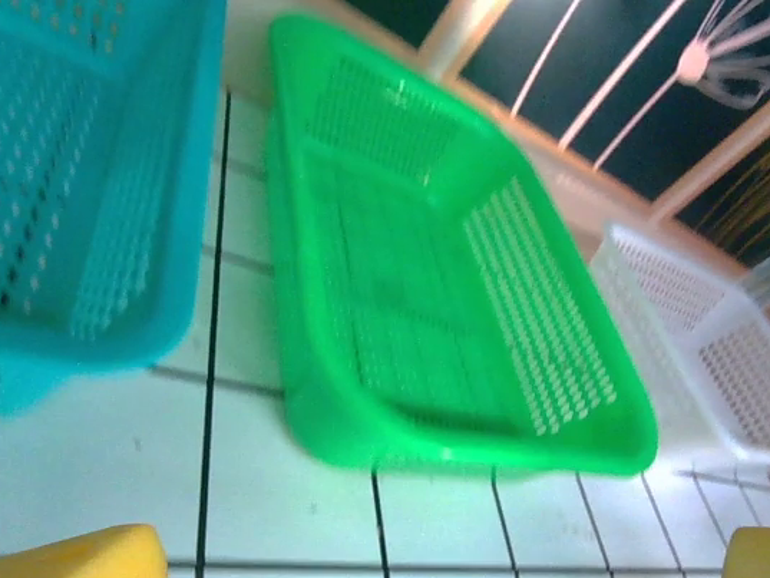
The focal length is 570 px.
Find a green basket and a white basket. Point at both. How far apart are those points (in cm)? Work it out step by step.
Green basket: at (452, 340), depth: about 46.2 cm
White basket: at (739, 405), depth: about 73.0 cm
Offset across the image: about 38.8 cm
Depth offset = 73.0 - 46.2 = 26.8 cm
Distance = sqrt(offset across the image^2 + depth offset^2) = sqrt(38.8^2 + 26.8^2) = 47.2 cm
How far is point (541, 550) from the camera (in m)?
0.391
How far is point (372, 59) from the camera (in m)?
0.461
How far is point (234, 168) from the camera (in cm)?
42.8
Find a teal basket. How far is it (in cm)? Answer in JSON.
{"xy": [98, 89], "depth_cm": 38.0}
